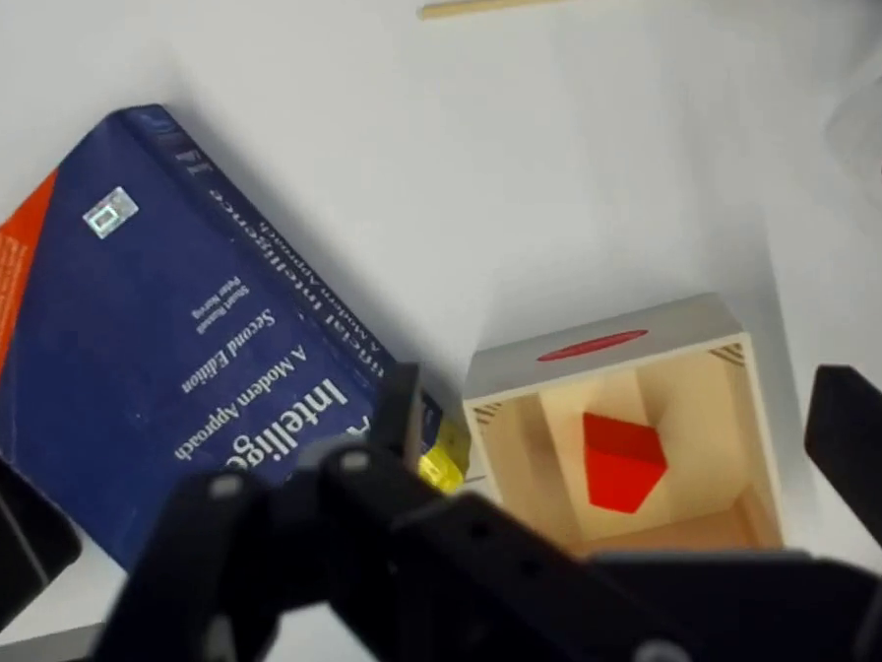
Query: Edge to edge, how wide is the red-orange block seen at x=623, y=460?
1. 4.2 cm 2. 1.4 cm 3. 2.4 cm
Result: 1.
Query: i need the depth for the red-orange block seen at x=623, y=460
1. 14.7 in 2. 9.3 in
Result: 1.
